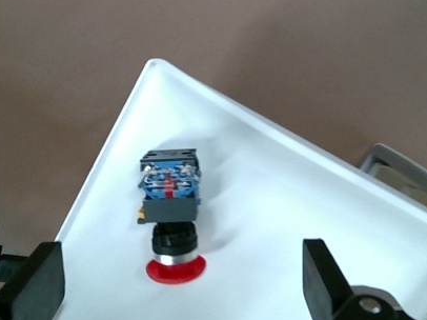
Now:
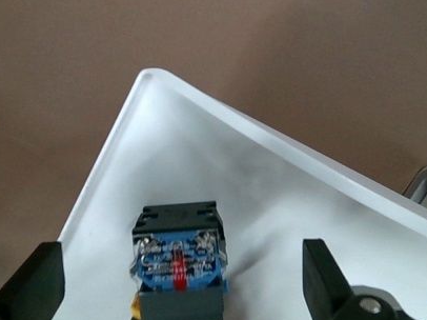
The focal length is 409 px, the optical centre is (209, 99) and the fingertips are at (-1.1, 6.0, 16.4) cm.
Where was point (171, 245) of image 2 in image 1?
[164, 169]
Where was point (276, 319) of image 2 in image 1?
[235, 234]
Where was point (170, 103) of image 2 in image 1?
[168, 83]
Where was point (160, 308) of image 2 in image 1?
[156, 210]
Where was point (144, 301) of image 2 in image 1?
[146, 205]
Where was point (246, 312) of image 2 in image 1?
[215, 226]
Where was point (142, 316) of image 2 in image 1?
[145, 215]
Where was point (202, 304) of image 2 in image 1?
[182, 208]
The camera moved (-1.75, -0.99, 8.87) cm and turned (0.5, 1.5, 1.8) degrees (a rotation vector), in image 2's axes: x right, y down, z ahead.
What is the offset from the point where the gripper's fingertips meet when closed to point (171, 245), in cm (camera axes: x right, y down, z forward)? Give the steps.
Match in image 1: (164, 169)
Lens distortion: small
Without the rotation = (164, 169) rotated by (-0.5, -1.5, -1.8) degrees = (155, 174)
Parallax in y = 174 − 245 = -71 px
Pixels from centre = 174 − 99 = 75 px
Depth = (focal length × move down − pixels from centre × move ahead) ÷ parallax = (409 × (-0.99) − 75 × 8.87) ÷ (-71) = (-404.91 − 665.25) ÷ (-71) = -1070.16 ÷ (-71) = 15.1 cm
Right of the camera = (x − centre x) × depth ÷ focal length = (171 − 209) × 15.1 ÷ 409 = -1.4 cm
Down from the camera = (y − centre y) × depth ÷ focal length = (245 − 99) × 15.1 ÷ 409 = 5.4 cm
From the fingertips = (right, down, depth) − fingertips = (-1.4, 5.4, 15.1) − (-1.1, 6.0, 16.4) = (-0.3, -0.6, -1.3) cm
Is that point where the fingertips would close? yes
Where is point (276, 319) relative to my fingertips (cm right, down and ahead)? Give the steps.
Match in image 1: (235, 234)
Lens distortion: small
Without the rotation = (235, 234) rotated by (-0.5, -1.5, -1.8) degrees = (229, 237)
Parallax in y = 237 − 319 = -82 px
Pixels from centre = 237 − 99 = 138 px
Depth = (focal length × move down − pixels from centre × move ahead) ÷ parallax = (409 × (-0.99) − 138 × 8.87) ÷ (-82) = (-404.91 − 1224.06) ÷ (-82) = -1628.97 ÷ (-82) = 19.9 cm
Right of the camera ≈ 3.3 cm
Down from the camera ≈ 10.9 cm
From the fingertips = (right, down, depth) − fingertips = (3.3, 10.9, 19.9) − (-1.1, 6.0, 16.4) = (4.4, 4.9, 3.5) cm
Is that point where the fingertips would close? no
